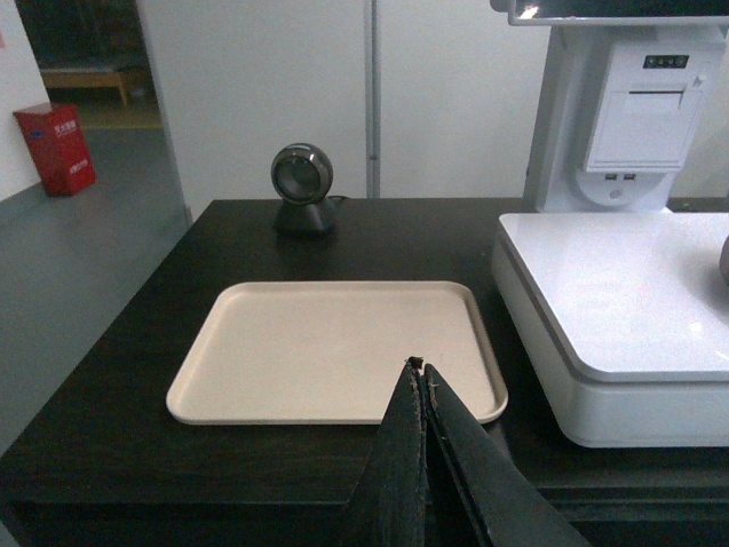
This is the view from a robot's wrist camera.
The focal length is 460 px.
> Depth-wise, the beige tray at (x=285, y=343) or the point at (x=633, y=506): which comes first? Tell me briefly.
It looks like the point at (x=633, y=506) is nearer.
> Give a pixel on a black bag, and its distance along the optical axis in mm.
The camera can't see the black bag from here.
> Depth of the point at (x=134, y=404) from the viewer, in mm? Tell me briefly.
Looks like 419 mm.
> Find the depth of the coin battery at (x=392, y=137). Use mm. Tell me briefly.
This image doesn't seem to have a coin battery in it.
